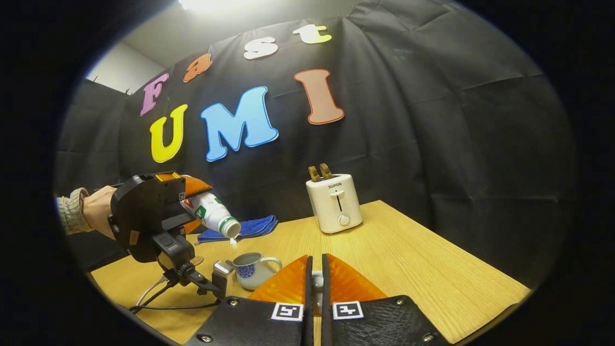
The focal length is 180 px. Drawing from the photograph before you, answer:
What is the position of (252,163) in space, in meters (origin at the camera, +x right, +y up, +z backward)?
(-0.222, 0.044, -0.684)

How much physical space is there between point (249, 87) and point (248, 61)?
8.59 inches

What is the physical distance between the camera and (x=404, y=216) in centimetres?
40.8

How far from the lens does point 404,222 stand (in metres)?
0.372

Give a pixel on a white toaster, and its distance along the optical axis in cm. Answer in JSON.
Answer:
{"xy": [335, 204], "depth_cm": 42.8}

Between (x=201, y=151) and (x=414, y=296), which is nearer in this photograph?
(x=414, y=296)

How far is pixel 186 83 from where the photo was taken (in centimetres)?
70.7

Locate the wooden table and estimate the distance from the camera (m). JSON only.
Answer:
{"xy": [442, 276], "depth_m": 0.145}

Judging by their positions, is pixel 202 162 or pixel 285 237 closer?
pixel 285 237

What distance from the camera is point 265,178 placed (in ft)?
2.243

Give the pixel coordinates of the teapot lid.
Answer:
(316, 281)

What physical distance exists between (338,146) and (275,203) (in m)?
0.359

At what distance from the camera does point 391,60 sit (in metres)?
0.555

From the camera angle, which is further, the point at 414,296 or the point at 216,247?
the point at 216,247

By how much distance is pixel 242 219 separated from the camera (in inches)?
27.12

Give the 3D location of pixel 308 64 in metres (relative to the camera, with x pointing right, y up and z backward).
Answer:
(0.003, 0.586, -0.691)

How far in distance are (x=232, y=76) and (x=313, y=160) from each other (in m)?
0.650

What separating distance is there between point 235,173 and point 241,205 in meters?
0.155

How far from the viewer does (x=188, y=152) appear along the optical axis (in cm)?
68.6

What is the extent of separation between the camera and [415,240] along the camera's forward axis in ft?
0.895
